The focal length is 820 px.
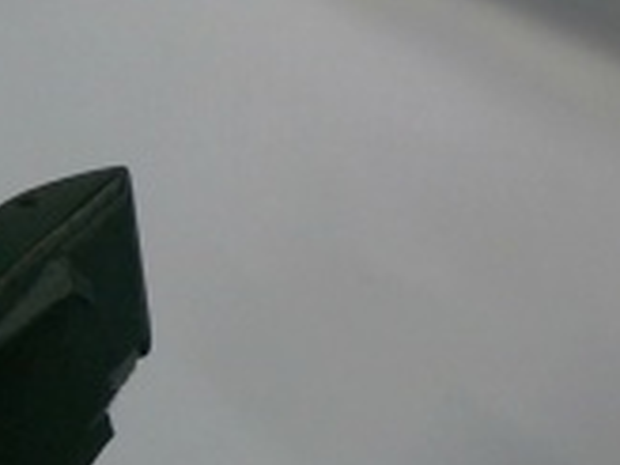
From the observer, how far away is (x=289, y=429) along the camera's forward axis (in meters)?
0.18

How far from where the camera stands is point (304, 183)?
0.21 meters

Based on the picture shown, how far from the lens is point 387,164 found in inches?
8.30

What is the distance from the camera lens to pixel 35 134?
0.783 feet

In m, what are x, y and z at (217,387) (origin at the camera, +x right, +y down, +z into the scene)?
(-0.019, 0.033, 0.190)

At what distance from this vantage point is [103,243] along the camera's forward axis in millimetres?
87

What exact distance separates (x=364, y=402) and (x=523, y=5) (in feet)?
0.41

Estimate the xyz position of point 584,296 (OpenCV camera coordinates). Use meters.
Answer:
(0.062, 0.015, 0.181)

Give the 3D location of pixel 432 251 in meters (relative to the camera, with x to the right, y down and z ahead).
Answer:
(0.029, 0.005, 0.195)

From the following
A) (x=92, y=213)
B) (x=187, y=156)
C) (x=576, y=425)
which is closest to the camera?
(x=92, y=213)

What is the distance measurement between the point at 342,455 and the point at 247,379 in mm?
27

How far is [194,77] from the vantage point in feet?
0.78

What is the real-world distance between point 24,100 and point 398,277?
12.2cm

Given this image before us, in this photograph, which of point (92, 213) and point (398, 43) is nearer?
point (92, 213)

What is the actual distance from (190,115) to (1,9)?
8.0 centimetres

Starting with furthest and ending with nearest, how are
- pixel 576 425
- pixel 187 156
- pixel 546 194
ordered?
pixel 187 156 > pixel 546 194 > pixel 576 425

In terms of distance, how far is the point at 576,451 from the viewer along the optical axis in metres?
0.17

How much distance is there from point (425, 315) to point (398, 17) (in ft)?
0.31

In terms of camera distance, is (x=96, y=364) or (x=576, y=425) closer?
(x=96, y=364)

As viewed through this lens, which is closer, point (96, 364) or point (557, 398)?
point (96, 364)

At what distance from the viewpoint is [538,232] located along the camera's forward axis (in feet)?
0.63

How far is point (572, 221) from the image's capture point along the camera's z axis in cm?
19.1

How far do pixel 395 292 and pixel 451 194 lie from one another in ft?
0.10
